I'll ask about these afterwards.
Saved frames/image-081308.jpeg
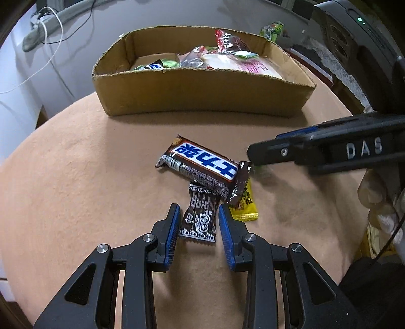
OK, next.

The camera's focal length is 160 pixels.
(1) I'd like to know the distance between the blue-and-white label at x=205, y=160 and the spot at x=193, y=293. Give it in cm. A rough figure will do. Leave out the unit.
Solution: 11
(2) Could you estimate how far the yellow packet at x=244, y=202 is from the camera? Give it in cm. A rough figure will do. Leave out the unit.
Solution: 12
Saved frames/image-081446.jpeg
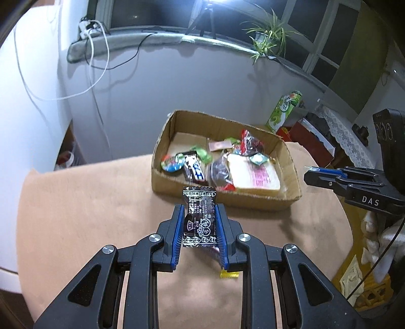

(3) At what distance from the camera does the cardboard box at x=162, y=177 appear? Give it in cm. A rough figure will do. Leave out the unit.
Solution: 20
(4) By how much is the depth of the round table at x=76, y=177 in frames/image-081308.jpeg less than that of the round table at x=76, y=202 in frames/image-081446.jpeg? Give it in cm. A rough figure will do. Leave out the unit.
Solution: 7
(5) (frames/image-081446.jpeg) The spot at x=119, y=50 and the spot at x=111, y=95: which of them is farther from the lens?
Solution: spot at x=111, y=95
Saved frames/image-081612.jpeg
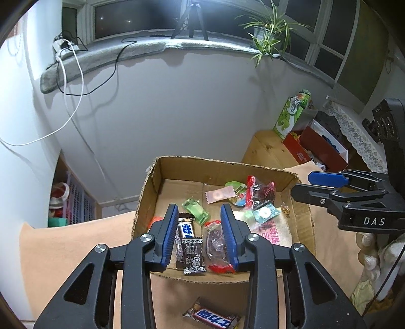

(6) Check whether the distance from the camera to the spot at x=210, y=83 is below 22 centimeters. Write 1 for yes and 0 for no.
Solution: 0
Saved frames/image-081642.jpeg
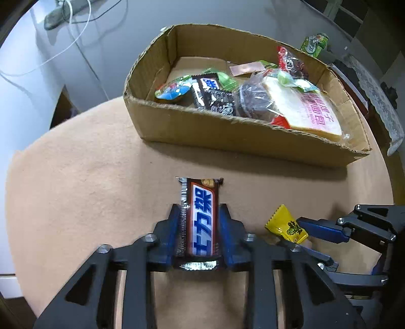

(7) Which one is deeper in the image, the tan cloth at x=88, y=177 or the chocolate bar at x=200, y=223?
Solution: tan cloth
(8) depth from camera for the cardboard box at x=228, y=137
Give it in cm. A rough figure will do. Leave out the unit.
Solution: 11
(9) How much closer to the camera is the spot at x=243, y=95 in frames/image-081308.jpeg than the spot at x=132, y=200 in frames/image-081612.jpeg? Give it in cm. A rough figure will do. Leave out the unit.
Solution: 77
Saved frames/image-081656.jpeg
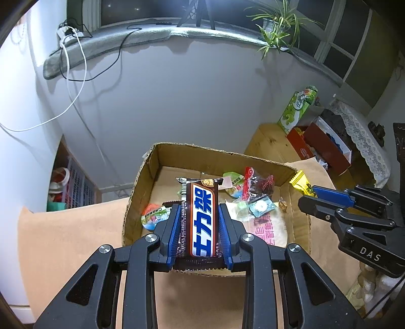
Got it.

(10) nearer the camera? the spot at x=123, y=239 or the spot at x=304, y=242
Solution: spot at x=123, y=239
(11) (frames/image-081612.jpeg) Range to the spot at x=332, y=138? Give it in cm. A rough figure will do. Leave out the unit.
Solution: 64
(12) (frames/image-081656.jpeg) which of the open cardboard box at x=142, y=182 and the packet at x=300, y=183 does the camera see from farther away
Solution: open cardboard box
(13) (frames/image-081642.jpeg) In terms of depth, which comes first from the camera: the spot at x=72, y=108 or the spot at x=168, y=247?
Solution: spot at x=168, y=247
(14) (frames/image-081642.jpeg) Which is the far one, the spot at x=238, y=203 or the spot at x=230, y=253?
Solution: spot at x=238, y=203
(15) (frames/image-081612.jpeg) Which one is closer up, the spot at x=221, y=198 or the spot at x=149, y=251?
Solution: spot at x=149, y=251
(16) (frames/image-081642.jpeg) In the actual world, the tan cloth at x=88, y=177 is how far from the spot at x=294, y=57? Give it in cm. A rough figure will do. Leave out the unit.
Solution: 29
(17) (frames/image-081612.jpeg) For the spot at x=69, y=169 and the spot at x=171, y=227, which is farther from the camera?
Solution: spot at x=69, y=169
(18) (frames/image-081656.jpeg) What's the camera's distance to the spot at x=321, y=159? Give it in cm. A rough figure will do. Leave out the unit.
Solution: 62
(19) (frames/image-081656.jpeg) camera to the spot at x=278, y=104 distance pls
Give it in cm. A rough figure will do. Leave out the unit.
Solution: 69
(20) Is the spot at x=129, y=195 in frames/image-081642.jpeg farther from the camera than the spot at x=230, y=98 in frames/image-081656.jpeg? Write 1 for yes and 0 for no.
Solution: 0
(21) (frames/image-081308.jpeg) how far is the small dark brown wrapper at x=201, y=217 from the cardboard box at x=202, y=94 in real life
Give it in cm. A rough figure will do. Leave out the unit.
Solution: 11
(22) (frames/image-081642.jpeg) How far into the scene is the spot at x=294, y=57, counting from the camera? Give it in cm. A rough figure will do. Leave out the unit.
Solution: 14
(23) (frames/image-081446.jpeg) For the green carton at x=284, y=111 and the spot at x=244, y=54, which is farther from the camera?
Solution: green carton at x=284, y=111
